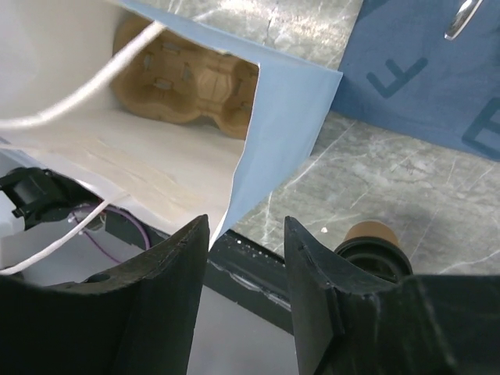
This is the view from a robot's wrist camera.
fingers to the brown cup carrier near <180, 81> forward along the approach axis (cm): 24
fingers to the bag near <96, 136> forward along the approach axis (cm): 12
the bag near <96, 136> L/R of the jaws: left
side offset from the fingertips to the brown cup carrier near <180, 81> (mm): left: 85
